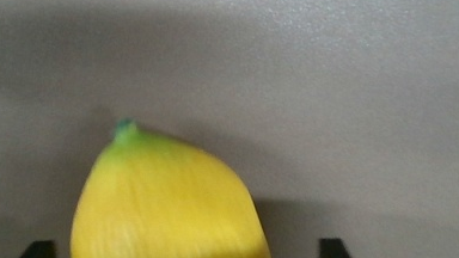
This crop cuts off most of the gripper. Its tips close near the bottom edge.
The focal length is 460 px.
- the lemon @ (172, 257) separation from fingertips (inches): 1.8
